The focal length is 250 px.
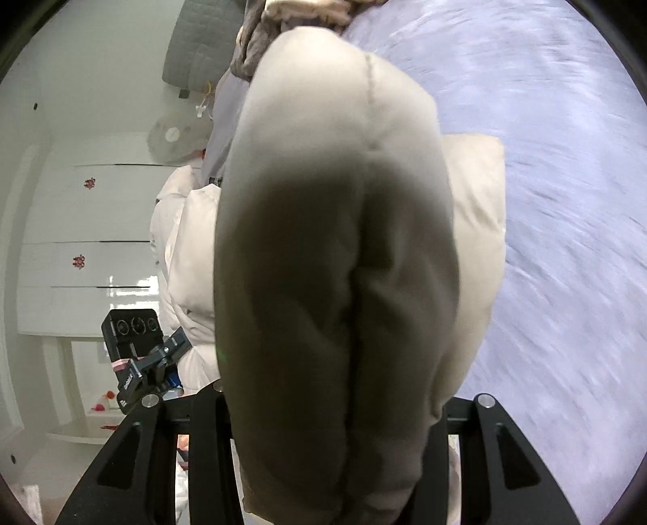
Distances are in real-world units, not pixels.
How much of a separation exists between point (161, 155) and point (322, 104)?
238.6 centimetres

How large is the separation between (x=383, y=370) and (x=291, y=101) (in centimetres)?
6.8

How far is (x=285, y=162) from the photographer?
51mm

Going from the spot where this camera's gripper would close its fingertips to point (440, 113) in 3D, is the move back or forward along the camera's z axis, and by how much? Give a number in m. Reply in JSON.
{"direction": "forward", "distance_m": 0.030}

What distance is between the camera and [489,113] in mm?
123

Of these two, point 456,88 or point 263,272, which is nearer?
point 263,272

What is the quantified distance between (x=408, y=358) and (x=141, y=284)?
2071 mm

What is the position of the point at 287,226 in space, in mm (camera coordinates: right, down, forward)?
(-6, -10, 51)

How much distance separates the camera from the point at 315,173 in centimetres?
5.0

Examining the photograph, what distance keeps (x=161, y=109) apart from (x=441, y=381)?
2451 millimetres

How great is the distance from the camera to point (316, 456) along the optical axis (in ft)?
0.156

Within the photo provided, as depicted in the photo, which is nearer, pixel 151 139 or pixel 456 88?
pixel 456 88

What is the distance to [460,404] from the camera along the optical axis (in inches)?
2.71

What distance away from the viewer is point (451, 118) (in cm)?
15.2

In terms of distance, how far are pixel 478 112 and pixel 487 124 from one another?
14mm

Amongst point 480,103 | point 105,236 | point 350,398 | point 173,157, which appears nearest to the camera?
point 350,398

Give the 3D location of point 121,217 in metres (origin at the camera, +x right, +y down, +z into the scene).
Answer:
(-1.603, -0.479, 1.527)

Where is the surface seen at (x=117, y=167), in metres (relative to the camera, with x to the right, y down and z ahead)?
(-1.764, -0.952, 1.504)

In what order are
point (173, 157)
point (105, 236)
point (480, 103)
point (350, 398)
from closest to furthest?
point (350, 398)
point (480, 103)
point (105, 236)
point (173, 157)

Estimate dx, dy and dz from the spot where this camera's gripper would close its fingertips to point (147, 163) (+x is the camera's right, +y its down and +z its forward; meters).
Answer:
(-1.531, -1.046, 1.561)

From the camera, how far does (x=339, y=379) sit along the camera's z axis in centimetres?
5.0

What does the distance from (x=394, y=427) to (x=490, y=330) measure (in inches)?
5.15

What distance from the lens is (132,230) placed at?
1.589 meters

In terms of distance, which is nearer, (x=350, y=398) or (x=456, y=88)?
(x=350, y=398)

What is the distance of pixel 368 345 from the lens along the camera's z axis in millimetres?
50

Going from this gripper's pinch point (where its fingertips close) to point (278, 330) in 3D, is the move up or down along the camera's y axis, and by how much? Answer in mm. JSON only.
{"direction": "up", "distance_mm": 25}

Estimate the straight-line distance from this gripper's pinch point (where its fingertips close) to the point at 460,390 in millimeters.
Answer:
118
